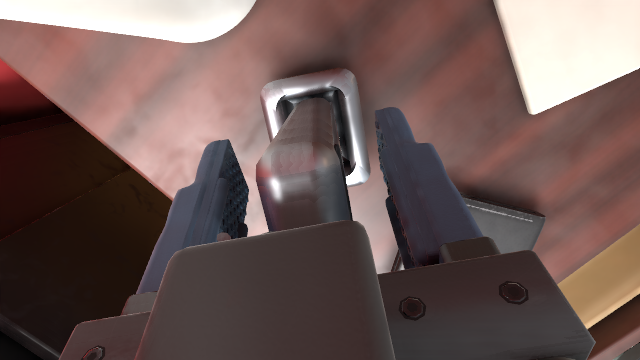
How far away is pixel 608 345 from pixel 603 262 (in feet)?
0.308

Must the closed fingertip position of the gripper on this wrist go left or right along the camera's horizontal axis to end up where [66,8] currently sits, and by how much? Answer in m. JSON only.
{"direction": "left", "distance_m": 0.068}

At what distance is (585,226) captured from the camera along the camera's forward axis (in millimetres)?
285

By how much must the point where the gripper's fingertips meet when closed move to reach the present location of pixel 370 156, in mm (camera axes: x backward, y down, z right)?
(-113, -5, 42)

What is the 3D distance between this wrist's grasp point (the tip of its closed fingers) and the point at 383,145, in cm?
3.8

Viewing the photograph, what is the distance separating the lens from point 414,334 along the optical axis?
0.206 ft

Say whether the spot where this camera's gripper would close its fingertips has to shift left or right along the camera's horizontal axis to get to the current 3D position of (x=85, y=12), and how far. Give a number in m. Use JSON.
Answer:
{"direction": "left", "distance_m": 0.068}

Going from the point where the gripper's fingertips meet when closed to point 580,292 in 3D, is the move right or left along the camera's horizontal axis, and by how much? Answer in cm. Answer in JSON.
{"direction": "right", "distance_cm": 29.0}

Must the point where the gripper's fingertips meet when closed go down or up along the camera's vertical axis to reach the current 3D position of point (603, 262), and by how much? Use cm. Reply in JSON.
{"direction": "down", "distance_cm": 10.3}

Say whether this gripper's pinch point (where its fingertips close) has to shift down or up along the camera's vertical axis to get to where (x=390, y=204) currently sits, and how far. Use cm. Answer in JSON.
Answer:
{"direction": "down", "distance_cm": 2.1}

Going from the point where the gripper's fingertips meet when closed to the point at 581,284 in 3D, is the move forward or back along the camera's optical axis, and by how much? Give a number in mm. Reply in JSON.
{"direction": "forward", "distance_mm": 255}

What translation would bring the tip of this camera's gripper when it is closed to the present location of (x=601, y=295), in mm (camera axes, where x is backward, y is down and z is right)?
(-230, 132, 298)

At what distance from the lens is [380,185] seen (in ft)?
0.909

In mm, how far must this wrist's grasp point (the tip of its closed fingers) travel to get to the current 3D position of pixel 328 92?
100

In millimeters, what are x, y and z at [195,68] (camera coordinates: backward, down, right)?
(-254, -76, -85)

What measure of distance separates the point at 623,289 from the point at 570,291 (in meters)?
0.051

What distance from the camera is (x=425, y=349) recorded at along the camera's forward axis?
61mm

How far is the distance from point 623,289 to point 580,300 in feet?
0.134

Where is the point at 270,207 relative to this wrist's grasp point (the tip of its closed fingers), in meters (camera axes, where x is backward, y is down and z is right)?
(0.050, 0.020, -0.009)

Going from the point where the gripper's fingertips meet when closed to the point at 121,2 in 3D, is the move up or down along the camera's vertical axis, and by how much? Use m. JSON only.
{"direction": "up", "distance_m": 0.046}
